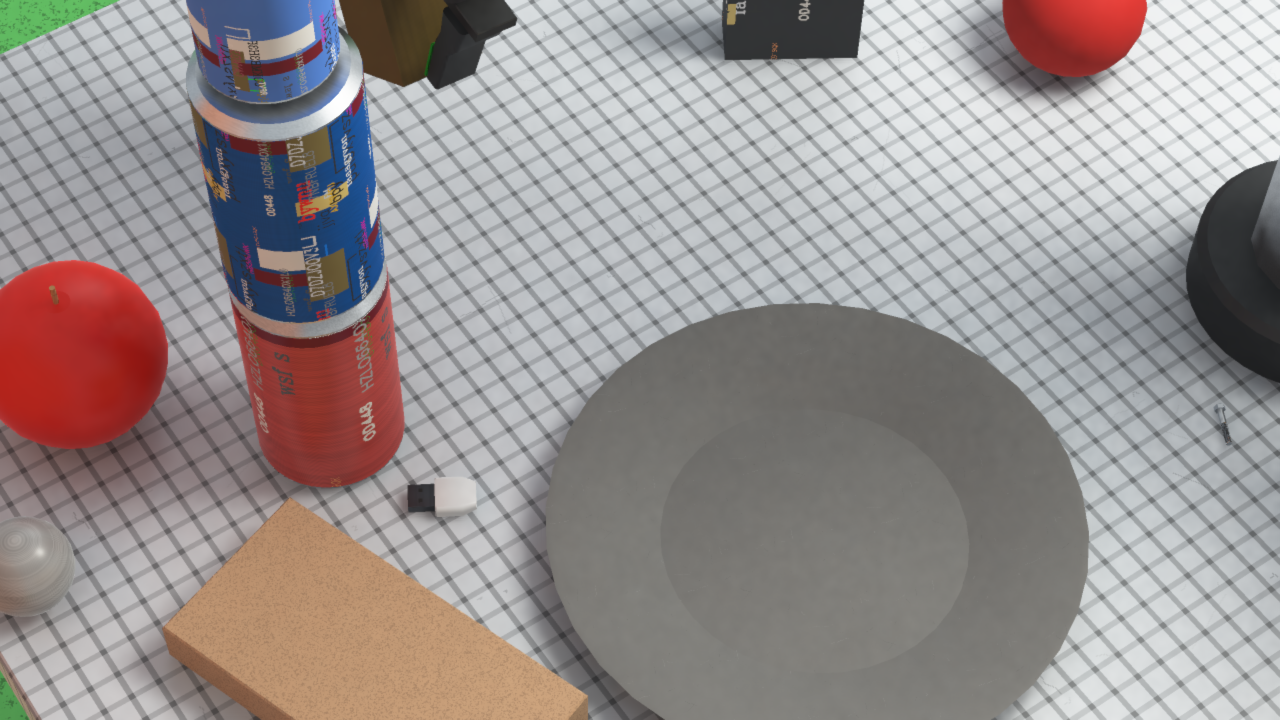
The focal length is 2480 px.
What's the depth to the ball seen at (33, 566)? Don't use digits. one hundred four centimetres
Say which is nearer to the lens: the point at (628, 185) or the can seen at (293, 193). the can seen at (293, 193)
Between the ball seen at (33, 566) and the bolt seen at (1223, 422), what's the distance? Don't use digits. fifty-three centimetres
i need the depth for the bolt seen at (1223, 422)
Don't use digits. one hundred thirteen centimetres
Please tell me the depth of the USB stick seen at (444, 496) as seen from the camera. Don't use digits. one hundred ten centimetres
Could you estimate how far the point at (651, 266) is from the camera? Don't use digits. one hundred eighteen centimetres
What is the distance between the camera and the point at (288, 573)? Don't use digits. one hundred five centimetres
